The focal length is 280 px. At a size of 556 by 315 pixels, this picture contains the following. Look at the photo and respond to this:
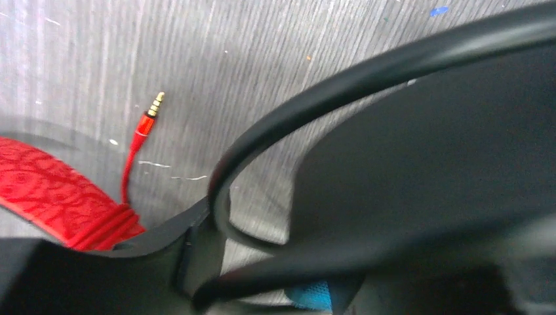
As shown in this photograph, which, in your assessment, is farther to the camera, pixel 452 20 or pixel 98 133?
pixel 98 133

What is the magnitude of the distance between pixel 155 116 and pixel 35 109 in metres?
0.065

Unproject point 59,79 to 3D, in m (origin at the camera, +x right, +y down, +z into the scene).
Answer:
(-0.112, -0.041, 0.144)

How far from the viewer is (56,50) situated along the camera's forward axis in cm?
13.9

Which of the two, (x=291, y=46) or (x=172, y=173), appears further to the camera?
(x=172, y=173)

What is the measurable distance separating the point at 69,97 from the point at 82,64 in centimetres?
2.0

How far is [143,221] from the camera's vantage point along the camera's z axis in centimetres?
17.7

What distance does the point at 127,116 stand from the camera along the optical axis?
151mm

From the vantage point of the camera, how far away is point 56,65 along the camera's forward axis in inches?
5.57

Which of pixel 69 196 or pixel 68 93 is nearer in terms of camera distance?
pixel 69 196

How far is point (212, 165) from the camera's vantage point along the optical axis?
16.2 centimetres

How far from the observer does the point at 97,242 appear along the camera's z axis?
11.5 cm

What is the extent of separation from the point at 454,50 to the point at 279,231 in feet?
0.488

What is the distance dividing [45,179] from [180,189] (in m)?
0.064

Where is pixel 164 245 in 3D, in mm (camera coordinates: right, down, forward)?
(-29, 22, 71)

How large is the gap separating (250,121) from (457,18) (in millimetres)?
112

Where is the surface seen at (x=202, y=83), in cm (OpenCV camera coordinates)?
(-3.9, -3.9, 14.5)

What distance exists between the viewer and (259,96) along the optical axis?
147 millimetres

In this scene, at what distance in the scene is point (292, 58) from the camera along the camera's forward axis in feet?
0.459

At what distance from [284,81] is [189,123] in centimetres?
5.6

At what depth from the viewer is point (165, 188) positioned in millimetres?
168
